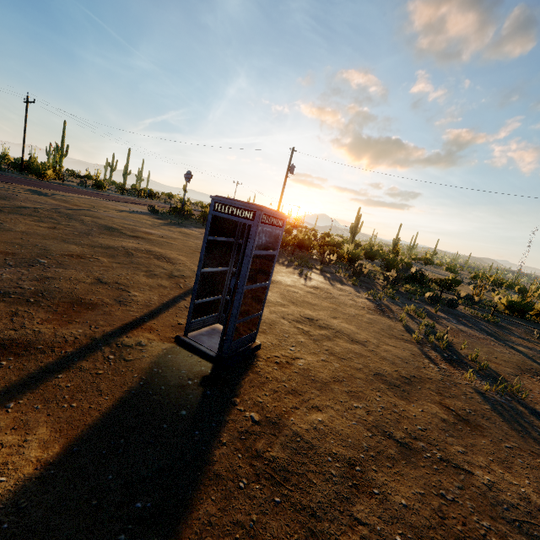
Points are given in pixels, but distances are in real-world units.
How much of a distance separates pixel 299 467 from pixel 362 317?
7294 millimetres

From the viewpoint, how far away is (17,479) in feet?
7.16

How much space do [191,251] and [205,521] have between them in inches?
463

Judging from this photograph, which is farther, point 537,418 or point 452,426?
point 537,418

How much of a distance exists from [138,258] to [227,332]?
22.1 feet

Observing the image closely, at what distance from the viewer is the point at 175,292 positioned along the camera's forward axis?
24.4 ft

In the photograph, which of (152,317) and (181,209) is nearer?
(152,317)

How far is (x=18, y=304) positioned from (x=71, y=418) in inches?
130

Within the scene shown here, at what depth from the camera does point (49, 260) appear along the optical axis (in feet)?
24.3

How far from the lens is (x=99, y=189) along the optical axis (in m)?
37.1

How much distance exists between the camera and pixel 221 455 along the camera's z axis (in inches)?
115

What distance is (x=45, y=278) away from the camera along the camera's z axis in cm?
621

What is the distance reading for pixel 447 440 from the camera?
4113 mm

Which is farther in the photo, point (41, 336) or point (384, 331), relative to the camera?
point (384, 331)

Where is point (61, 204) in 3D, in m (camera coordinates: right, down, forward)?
(-12.69, -3.97, 16.41)

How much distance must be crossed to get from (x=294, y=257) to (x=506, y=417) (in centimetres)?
1537

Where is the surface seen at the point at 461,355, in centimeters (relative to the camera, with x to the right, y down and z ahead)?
(584, 262, 825)

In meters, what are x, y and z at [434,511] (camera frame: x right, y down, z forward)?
(1.77, 2.60, 2.91)

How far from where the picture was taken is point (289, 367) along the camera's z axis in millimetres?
5094

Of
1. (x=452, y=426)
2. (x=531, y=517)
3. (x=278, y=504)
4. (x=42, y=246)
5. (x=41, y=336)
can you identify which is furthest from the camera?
(x=42, y=246)

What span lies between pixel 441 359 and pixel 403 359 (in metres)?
1.58

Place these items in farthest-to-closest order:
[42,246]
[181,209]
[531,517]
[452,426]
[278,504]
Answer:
[181,209]
[42,246]
[452,426]
[531,517]
[278,504]

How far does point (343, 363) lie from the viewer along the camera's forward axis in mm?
5777
